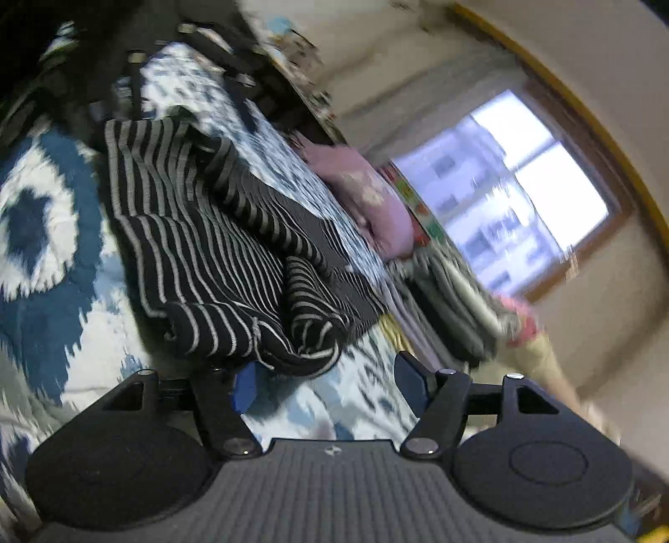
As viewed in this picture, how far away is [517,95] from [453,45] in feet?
2.13

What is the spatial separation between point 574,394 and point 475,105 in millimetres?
1865

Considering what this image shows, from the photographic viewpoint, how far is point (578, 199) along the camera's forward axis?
158.8 centimetres

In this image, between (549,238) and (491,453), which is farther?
(549,238)

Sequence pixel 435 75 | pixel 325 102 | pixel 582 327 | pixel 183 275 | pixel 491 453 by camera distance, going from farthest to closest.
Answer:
1. pixel 325 102
2. pixel 435 75
3. pixel 582 327
4. pixel 183 275
5. pixel 491 453

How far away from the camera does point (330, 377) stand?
0.781 feet

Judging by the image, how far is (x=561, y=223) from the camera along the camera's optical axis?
5.340ft

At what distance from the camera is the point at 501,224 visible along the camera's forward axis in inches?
68.33

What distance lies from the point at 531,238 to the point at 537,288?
334mm

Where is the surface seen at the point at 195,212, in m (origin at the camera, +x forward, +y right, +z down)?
(0.181, -0.085, -0.044)

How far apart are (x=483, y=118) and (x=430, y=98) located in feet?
1.33

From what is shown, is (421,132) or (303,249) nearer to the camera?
(303,249)

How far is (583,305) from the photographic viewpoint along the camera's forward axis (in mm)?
1470

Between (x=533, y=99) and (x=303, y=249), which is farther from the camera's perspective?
(x=533, y=99)

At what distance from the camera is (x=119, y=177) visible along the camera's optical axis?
135 millimetres

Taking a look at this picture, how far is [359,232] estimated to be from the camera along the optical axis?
1366 mm

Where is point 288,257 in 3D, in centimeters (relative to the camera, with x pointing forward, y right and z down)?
(26.3, -3.6, -2.1)

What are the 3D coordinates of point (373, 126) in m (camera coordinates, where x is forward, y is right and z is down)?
(1.880, 0.285, -1.037)

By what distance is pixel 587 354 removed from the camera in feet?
4.68

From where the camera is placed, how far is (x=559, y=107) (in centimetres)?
156.5

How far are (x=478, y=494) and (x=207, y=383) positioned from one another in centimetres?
7.5

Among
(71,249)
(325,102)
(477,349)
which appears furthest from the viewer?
(325,102)

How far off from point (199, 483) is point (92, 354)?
2.98 inches
